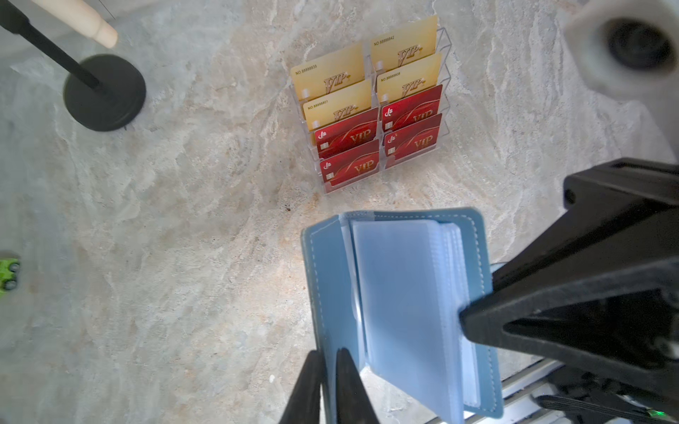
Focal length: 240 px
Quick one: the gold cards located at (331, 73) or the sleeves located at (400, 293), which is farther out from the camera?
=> The gold cards.
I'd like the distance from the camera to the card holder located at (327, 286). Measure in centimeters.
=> 10.9cm.
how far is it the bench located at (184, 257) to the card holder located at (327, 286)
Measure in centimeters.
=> 31.0cm.
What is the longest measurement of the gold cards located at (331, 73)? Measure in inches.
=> 3.4in.
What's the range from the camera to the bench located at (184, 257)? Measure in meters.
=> 0.341m.
